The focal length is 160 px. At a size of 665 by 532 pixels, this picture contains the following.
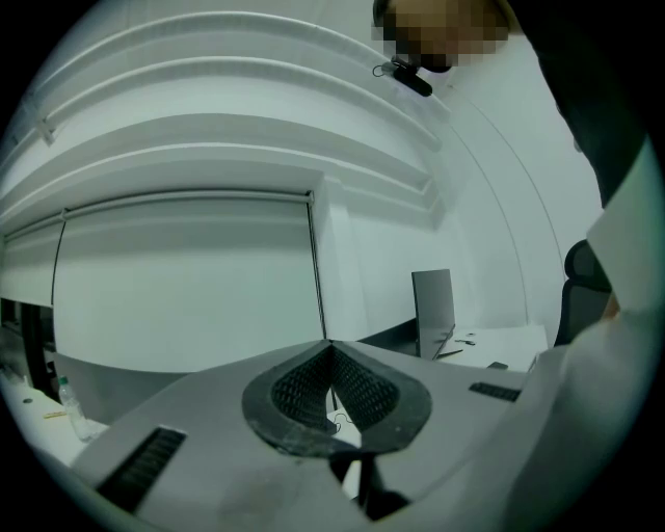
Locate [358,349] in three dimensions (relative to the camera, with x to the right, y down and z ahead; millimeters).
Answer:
(17, 55, 93)

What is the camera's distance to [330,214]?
0.70m

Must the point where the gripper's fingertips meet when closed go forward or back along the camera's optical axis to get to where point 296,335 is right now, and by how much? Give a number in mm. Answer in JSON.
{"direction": "forward", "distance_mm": 590}

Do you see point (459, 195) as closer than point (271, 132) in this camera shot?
No

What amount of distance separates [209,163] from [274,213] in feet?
1.29

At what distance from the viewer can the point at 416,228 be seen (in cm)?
102.2

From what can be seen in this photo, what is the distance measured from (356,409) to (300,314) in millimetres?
697

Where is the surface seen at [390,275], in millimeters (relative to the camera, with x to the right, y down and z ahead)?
(308, 60, 799)

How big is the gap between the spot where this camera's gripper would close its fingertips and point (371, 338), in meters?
0.52

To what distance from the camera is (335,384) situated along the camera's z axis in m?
0.09

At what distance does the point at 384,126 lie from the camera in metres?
1.00

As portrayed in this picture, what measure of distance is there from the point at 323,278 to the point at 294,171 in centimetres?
55.1

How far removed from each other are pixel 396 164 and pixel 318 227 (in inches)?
29.80

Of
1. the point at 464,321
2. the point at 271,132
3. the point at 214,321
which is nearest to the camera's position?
the point at 214,321

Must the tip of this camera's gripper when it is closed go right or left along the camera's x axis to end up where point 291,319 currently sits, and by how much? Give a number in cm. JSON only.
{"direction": "left", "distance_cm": 20.0}

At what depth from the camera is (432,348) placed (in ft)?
1.66

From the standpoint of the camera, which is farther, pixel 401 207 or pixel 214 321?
pixel 401 207

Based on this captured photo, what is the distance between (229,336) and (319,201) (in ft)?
2.56

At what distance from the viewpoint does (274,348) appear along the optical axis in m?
0.64

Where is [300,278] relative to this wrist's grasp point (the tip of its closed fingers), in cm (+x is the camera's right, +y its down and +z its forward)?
(-16.3, 1.9, 65.8)

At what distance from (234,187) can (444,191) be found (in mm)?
1513

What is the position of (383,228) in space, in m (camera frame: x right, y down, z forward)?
(0.297, -0.209, 0.858)

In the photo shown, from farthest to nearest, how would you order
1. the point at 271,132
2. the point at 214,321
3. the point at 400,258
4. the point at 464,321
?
the point at 464,321 > the point at 400,258 > the point at 271,132 > the point at 214,321

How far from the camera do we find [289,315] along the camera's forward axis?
70.7 centimetres

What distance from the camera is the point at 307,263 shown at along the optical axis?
800 mm

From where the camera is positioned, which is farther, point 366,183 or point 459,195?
point 459,195

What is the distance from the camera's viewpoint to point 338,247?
0.67 metres
